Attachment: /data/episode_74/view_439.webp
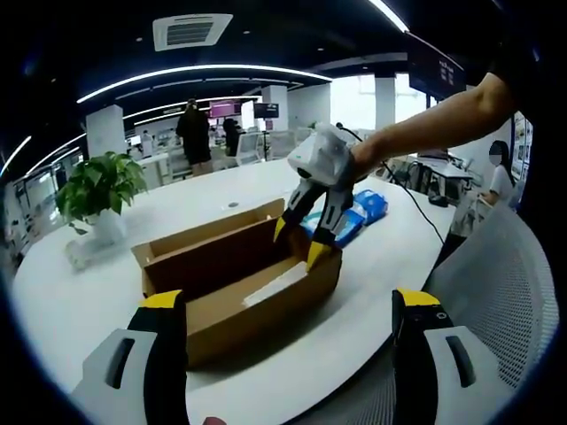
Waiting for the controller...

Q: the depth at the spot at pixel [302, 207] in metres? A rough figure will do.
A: 0.3 metres from the camera.
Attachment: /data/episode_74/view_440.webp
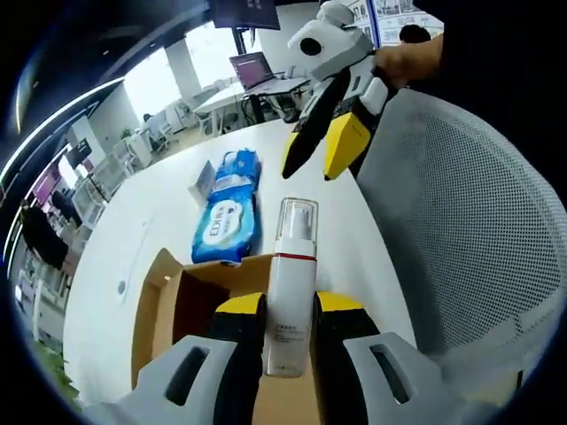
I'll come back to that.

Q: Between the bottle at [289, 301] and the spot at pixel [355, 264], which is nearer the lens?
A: It's the bottle at [289, 301].
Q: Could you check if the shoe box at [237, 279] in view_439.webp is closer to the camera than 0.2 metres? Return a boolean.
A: false
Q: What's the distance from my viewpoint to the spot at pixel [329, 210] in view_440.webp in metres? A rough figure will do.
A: Maybe 0.3 metres.
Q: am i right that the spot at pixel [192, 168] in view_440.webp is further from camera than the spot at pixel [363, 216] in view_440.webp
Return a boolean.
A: true
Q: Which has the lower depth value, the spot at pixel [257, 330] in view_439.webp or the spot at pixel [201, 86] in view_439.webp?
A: Looks like the spot at pixel [257, 330] in view_439.webp.
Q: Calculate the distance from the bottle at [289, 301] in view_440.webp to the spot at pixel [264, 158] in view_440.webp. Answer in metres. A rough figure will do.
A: It's about 0.5 metres.
